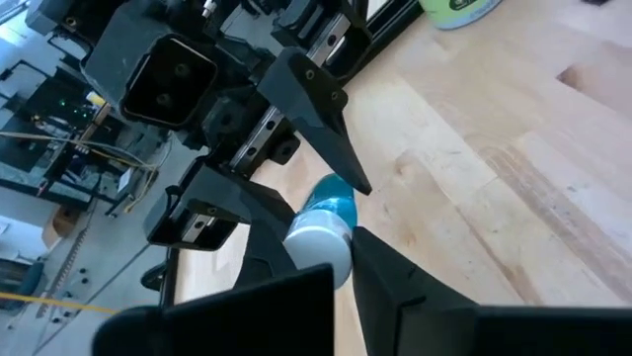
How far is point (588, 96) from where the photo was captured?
0.27 m

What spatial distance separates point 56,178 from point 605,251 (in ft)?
16.93

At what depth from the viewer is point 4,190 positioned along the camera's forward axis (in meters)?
4.93

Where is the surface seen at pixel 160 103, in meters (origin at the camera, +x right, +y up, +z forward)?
(-0.083, 0.041, 0.167)

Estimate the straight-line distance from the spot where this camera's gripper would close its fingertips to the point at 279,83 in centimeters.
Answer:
9.4

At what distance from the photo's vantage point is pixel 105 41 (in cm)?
16.5

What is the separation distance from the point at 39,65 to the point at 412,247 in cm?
611.2

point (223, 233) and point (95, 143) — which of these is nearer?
point (223, 233)

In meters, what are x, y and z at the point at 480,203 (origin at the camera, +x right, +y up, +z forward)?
(0.147, -0.020, 0.290)

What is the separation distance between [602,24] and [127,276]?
3842mm

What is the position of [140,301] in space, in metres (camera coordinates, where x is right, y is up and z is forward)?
(-1.556, -1.048, 2.774)

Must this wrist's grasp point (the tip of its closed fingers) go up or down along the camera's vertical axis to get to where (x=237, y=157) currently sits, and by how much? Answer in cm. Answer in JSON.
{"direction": "up", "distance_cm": 3.4}

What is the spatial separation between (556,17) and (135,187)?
5.10 m

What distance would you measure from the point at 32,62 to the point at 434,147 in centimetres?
611.7

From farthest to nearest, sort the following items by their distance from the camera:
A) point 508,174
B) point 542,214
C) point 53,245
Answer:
point 53,245 > point 508,174 > point 542,214

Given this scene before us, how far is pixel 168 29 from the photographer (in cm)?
15.2

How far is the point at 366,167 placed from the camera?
410 millimetres

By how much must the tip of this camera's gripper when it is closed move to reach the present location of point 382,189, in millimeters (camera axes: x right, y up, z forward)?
(65, 9, 265)

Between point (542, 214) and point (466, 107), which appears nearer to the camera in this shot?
point (542, 214)

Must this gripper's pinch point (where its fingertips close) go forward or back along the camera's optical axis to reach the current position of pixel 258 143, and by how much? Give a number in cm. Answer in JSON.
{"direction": "forward", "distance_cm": 9.1}

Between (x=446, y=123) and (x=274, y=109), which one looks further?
(x=446, y=123)

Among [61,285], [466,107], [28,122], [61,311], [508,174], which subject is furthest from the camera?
[61,285]

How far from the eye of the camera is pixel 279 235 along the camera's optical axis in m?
0.16

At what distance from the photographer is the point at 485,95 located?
340 mm

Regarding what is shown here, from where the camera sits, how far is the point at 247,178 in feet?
0.69

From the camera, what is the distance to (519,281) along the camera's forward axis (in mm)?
242

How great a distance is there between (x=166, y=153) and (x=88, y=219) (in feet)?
8.10
